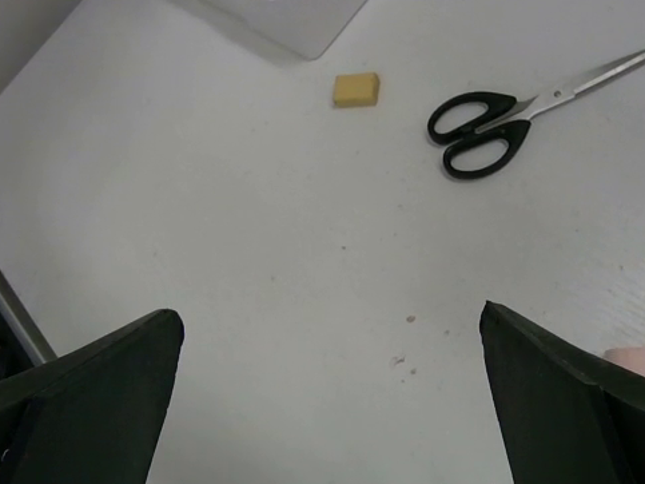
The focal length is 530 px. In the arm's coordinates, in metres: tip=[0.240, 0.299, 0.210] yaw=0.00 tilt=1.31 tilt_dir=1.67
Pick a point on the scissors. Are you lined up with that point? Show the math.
Scissors: at (504, 123)
Going straight down, the gripper lands at: (449, 405)
Offset right in the image ≈ 0.055 m
Offset up in the image ≈ 0.178 m
Image right, in the arm's axes = (cos(yaw), sin(yaw)) = (cos(0.00), sin(0.00)) = (1.000, 0.000)
Image up, in the arm's axes = (-sin(yaw), cos(yaw)) = (0.000, 1.000)
Move = offset right × image right + offset up × image up = 0.055 × (1.000, 0.000) + 0.178 × (0.000, 1.000) = (0.055, 0.178) m
Target = tip + move = (0.240, 0.299) + (0.055, 0.178) = (0.295, 0.477) m
Distance to move = √(0.055² + 0.178²) = 0.186 m
Lined up (within 0.02 m)? 0.186 ≥ 0.02, so no
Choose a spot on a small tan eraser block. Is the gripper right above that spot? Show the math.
Small tan eraser block: at (355, 90)
Going straight down, the gripper lands at: (449, 405)
Offset right in the image ≈ -0.046 m
Offset up in the image ≈ 0.229 m
Image right, in the arm's axes = (cos(yaw), sin(yaw)) = (cos(0.00), sin(0.00)) = (1.000, 0.000)
Image up, in the arm's axes = (-sin(yaw), cos(yaw)) = (0.000, 1.000)
Move = offset right × image right + offset up × image up = -0.046 × (1.000, 0.000) + 0.229 × (0.000, 1.000) = (-0.046, 0.229) m
Target = tip + move = (0.240, 0.299) + (-0.046, 0.229) = (0.194, 0.528) m
Distance to move = √((-0.046)² + 0.229²) = 0.234 m
Lined up (within 0.02 m)? 0.234 ≥ 0.02, so no
